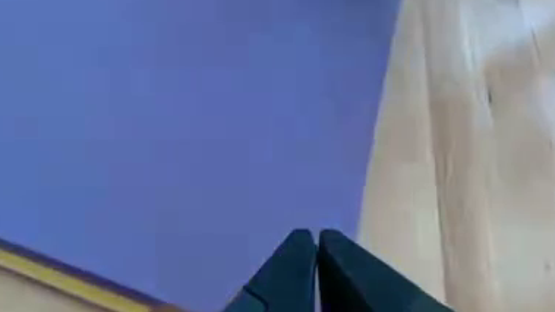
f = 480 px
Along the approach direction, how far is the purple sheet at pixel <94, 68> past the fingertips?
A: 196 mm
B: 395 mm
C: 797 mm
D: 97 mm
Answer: D
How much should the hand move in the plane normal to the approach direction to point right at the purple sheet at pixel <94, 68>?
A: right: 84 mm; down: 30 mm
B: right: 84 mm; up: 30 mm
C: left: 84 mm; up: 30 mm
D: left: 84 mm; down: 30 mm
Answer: C
